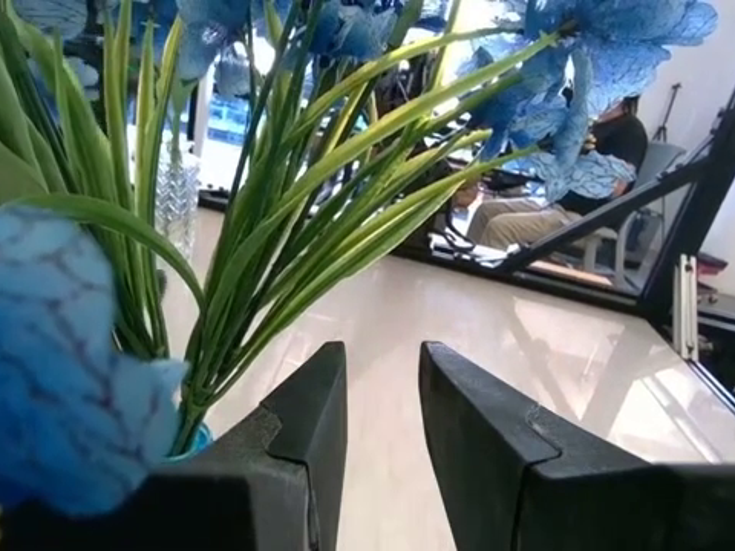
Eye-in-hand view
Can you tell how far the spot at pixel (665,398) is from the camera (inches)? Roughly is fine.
21in

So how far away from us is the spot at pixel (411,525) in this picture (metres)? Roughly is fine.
0.31m

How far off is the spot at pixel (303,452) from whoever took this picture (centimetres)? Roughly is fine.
6cm

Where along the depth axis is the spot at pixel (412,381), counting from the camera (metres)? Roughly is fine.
0.46m

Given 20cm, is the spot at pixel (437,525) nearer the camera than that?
no

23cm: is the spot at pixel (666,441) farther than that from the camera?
yes

